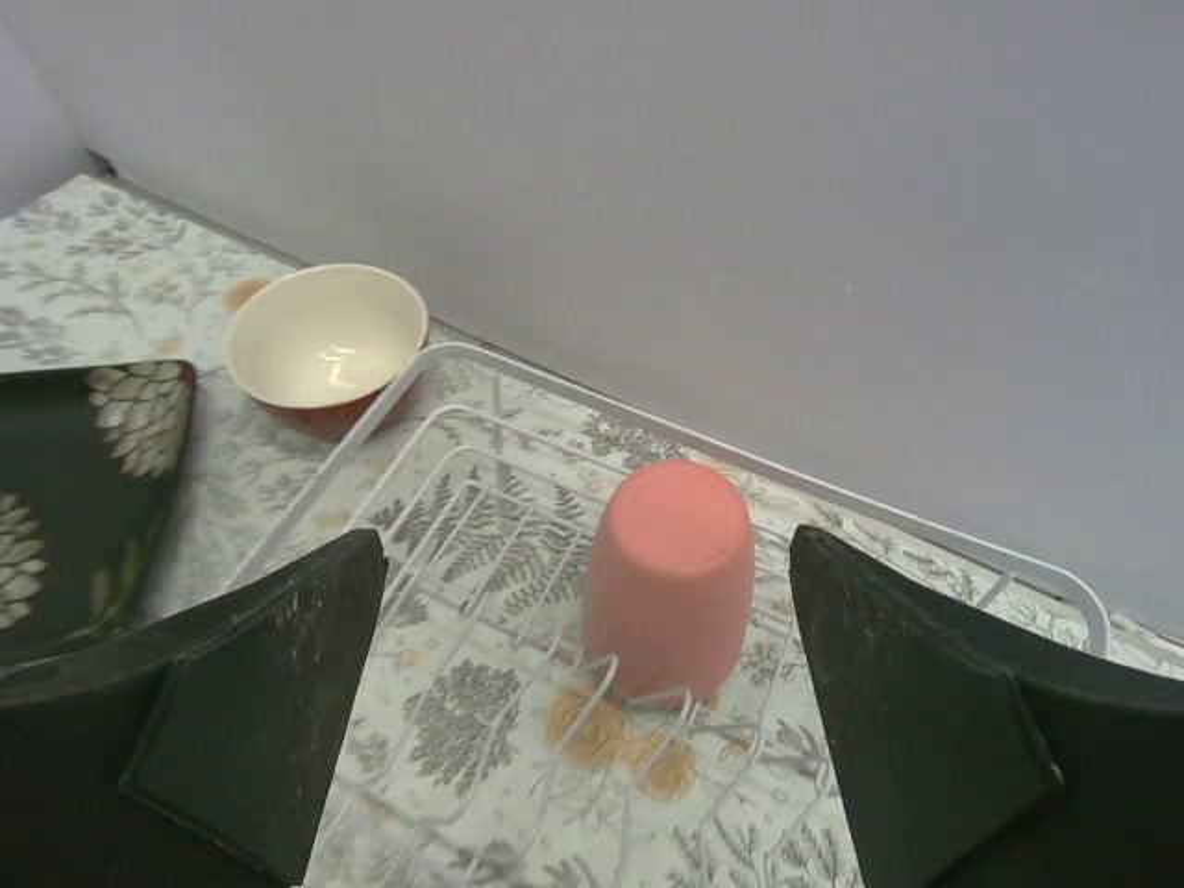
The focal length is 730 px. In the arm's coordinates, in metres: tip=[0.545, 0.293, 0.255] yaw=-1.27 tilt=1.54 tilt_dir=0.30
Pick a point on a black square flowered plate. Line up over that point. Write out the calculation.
Black square flowered plate: at (93, 435)
Going straight down, the gripper lands at: (580, 809)
Gap right in the picture: about -0.300 m
Gap up in the picture: about 0.201 m
Picture right, in the arm's axes = (cos(yaw), sin(yaw)) = (cos(-1.27), sin(-1.27)) = (0.296, -0.955)
Picture up, in the arm's axes = (-sin(yaw), cos(yaw)) = (0.955, 0.296)
Move = gap right * picture right + gap up * picture up = -0.300 * (0.296, -0.955) + 0.201 * (0.955, 0.296) = (0.103, 0.346) m
Target = tip + move = (0.545, 0.293) + (0.103, 0.346) = (0.648, 0.639) m
Distance to move = sqrt(0.103^2 + 0.346^2) = 0.361 m
Already lined up (within 0.02 m)? 0.361 >= 0.02, so no
